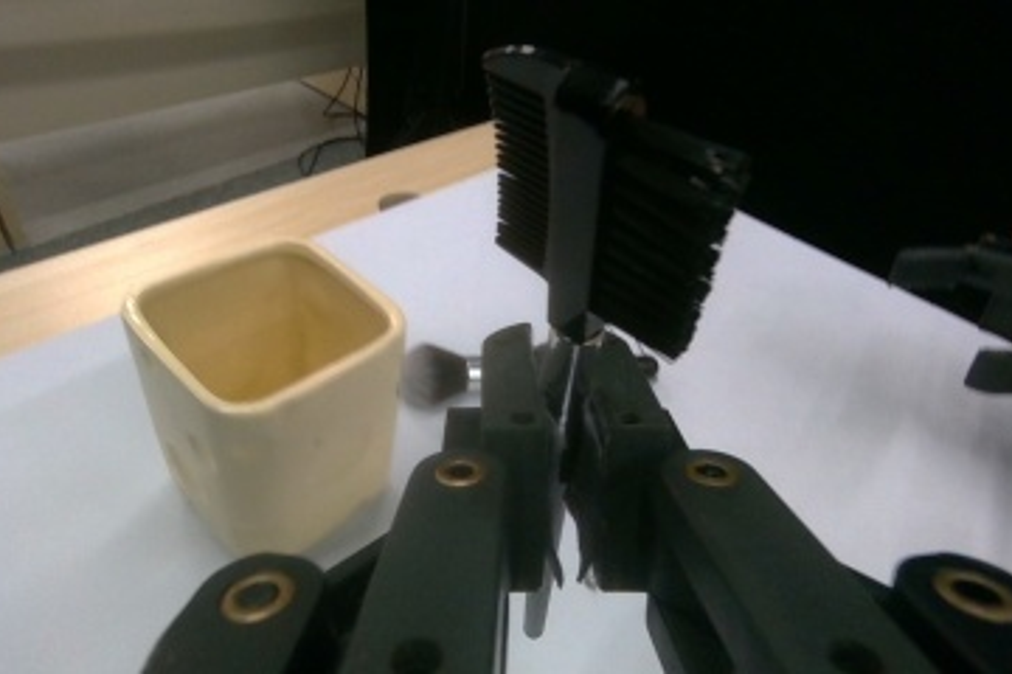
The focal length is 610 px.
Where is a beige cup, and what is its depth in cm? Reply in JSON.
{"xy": [265, 335], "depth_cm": 27.8}
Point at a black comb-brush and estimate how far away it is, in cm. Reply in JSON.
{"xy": [622, 189], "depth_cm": 8.0}
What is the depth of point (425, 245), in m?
0.46
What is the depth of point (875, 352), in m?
0.46
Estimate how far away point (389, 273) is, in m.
0.43
